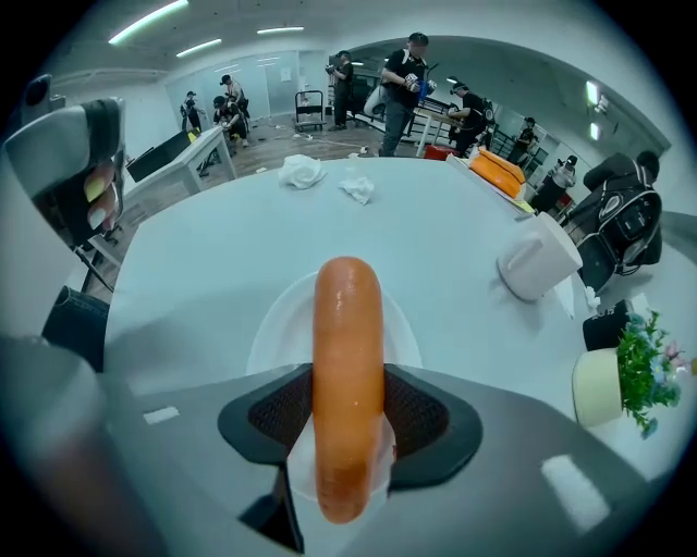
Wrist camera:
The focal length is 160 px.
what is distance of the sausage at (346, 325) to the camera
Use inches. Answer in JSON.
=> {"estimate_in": 3.4}
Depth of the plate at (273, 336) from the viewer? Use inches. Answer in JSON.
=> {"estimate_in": 4.5}
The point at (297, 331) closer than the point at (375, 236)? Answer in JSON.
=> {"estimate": true}
